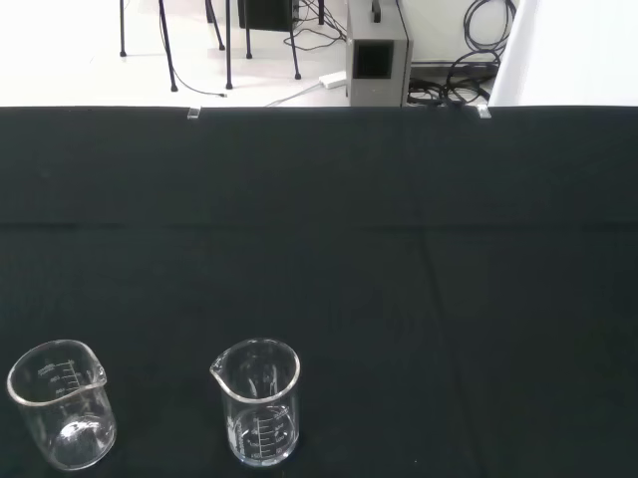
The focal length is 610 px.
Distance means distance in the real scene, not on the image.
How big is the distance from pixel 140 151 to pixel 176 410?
1.594ft

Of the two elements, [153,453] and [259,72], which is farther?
[259,72]

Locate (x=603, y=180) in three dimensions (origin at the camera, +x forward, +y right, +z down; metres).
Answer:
(0.898, 0.412, -0.087)

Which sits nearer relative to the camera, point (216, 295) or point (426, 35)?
point (216, 295)

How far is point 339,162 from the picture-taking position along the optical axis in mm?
925

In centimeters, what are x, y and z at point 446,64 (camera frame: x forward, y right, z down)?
(252.2, 51.2, -72.6)

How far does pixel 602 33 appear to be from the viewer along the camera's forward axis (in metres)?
1.457

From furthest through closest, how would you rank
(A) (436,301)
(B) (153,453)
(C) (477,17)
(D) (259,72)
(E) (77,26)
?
(E) (77,26), (D) (259,72), (C) (477,17), (A) (436,301), (B) (153,453)

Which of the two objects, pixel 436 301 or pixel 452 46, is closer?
pixel 436 301

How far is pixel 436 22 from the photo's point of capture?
2.423 metres

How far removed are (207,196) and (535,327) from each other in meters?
0.459

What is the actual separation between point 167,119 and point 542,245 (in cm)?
62.4

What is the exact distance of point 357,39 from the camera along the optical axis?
212.4 centimetres

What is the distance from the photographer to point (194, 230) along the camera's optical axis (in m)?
0.790

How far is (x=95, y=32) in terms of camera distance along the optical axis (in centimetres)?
296.5

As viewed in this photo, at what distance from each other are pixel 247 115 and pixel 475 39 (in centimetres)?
171.5

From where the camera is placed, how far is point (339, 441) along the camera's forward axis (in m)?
0.555

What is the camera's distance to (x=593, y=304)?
0.700m

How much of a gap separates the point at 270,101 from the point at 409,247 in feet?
5.961

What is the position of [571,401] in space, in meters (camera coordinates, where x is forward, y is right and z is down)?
(0.595, 0.242, 0.157)

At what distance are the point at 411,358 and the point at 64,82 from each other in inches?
93.89

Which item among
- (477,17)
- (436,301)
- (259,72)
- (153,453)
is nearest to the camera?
(153,453)

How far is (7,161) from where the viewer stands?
906 mm
